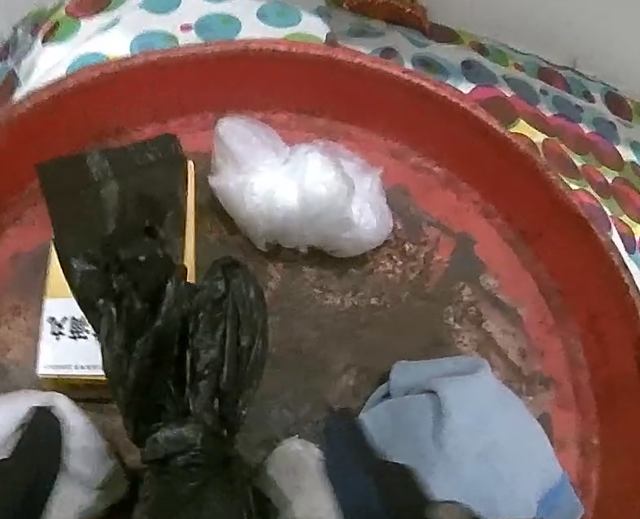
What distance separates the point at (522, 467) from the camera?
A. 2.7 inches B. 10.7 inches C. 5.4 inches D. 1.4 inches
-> C. 5.4 inches
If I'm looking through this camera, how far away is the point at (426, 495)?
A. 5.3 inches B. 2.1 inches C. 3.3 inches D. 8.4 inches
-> C. 3.3 inches
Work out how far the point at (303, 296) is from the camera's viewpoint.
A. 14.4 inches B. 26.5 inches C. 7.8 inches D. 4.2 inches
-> C. 7.8 inches
